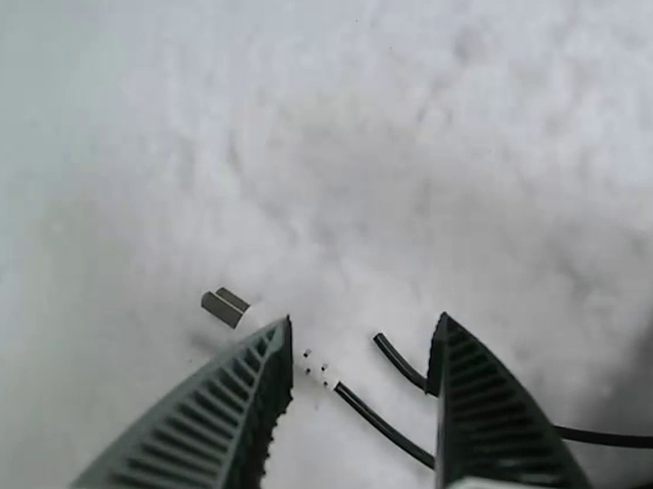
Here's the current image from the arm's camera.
distance from camera to the small two-prong plug @ x=229, y=304 (cm):
18.2
the point at x=641, y=245 depth (cm):
17.3
measured depth of the point at x=403, y=364 (cm):
17.7
